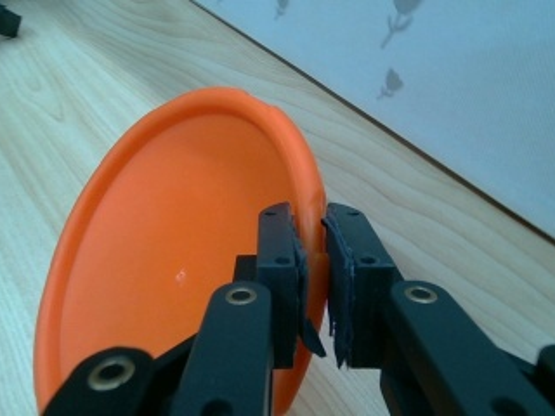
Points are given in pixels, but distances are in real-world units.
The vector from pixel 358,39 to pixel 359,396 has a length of 17.6 cm.
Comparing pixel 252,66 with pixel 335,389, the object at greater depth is pixel 252,66.
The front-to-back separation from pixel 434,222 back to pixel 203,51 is 10.3 cm.
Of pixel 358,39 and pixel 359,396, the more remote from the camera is pixel 358,39.
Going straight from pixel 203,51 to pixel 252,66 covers 4.8 cm.
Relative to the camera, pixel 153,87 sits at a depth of 27.5 cm.
